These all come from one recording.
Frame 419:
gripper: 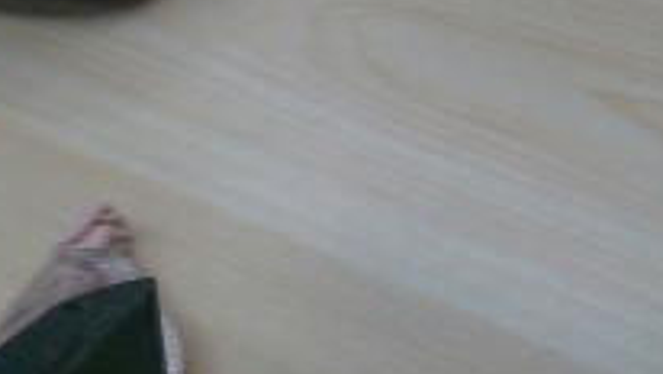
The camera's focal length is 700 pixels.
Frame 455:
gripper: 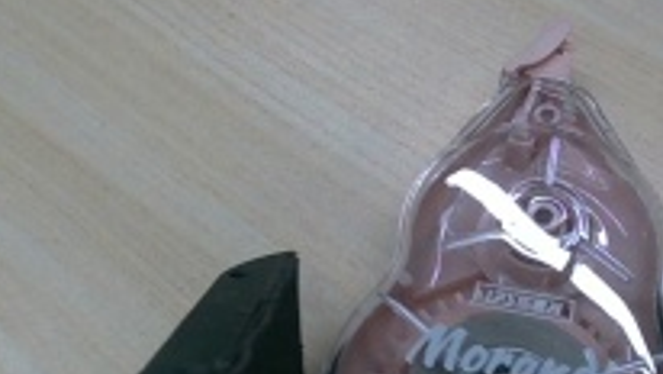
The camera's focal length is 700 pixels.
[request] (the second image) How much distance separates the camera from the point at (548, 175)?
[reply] 89 millimeters.
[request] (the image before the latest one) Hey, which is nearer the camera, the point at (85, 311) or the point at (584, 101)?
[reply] The point at (85, 311).
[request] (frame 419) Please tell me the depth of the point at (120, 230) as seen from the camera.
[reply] 170 millimeters.
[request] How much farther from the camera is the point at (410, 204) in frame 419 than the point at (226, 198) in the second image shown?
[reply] 34 millimeters.
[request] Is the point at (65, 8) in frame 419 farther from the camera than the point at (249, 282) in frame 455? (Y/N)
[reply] Y.
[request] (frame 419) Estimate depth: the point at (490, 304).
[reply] 142 millimeters.
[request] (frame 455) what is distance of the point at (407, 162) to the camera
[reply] 125 millimeters.
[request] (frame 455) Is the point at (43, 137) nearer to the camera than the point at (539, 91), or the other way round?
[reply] The point at (539, 91).
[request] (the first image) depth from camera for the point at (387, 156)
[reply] 170 millimeters.
